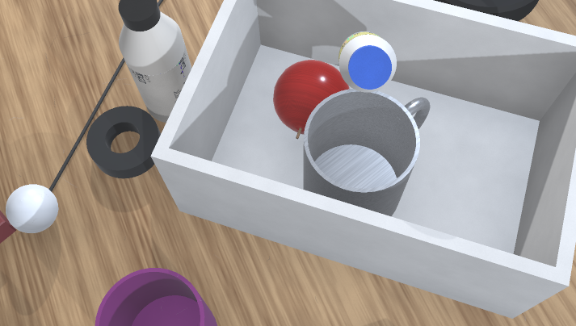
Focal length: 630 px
Can you tell how far the bottle @ (153, 52) is from the camera?
Answer: 50.3 centimeters
How far apart are the bottle @ (153, 52) and the mug @ (363, 148) in real space, point to point?
Answer: 20.8 centimeters
For the log: distance between the spot at (101, 31) and the ball @ (31, 208)?
Answer: 21.4 centimeters
The mug @ (363, 148) is how far from the camera?
Answer: 58.0 centimeters
Say the depth of the ball @ (31, 208).
Answer: 52.6 centimeters
How far into the scene is the spot at (301, 215), counting from the camera?
Answer: 46.2 centimeters
